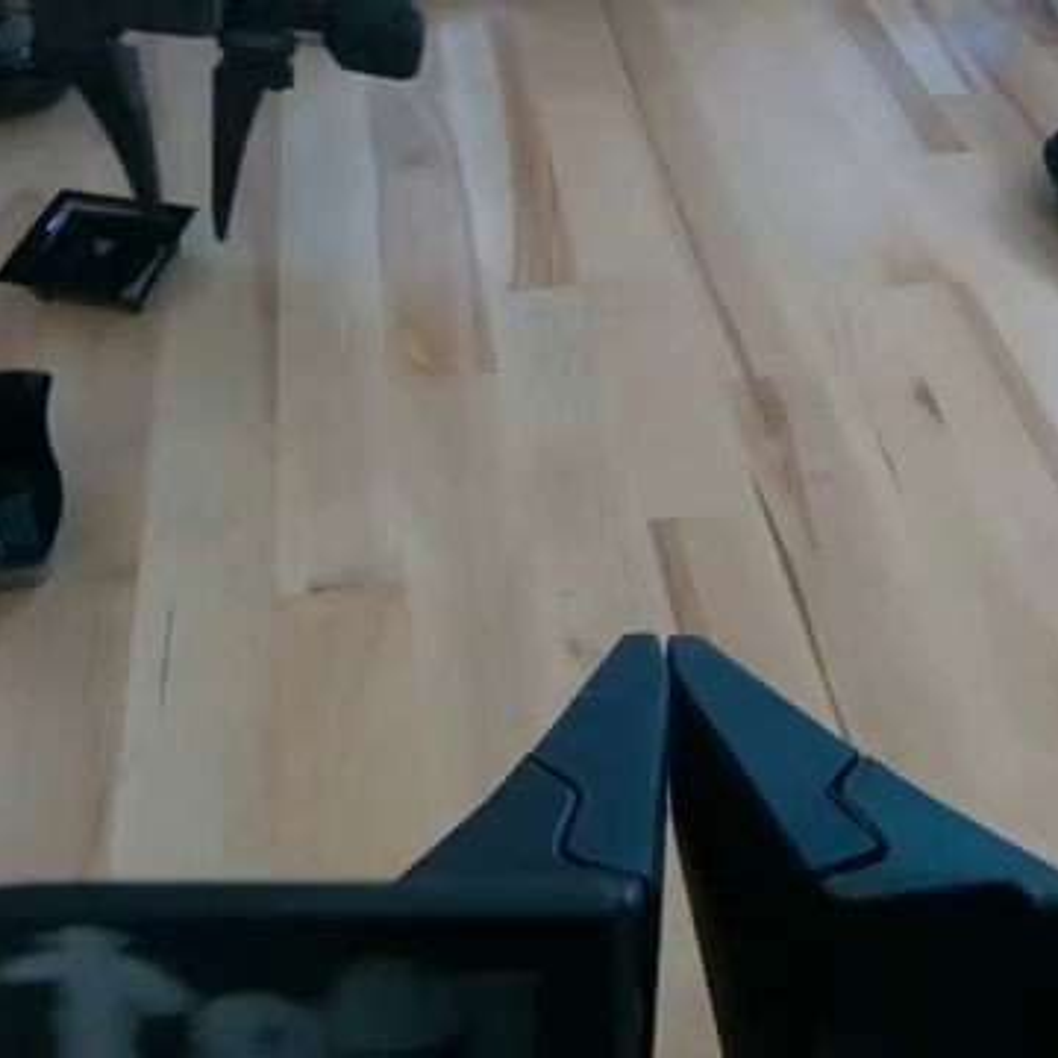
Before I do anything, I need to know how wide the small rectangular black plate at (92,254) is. Probably around 0.06m.
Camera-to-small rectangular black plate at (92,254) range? Close to 0.40m.
